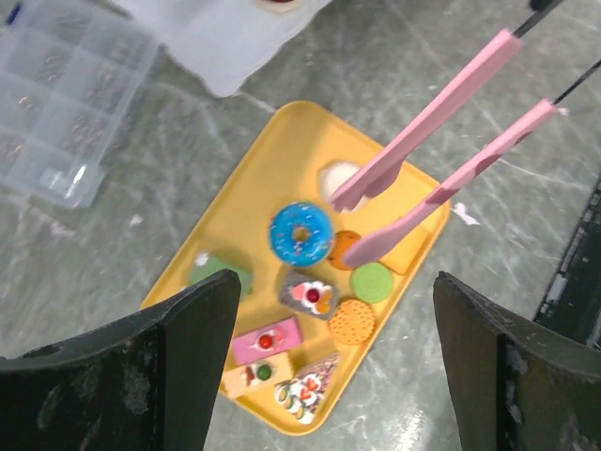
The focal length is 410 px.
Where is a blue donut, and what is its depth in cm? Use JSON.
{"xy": [300, 229], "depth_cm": 42.1}
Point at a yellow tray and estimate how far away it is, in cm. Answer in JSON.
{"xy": [306, 140], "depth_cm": 45.4}
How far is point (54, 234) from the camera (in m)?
0.428
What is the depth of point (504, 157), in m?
0.468
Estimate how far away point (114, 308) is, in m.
0.423
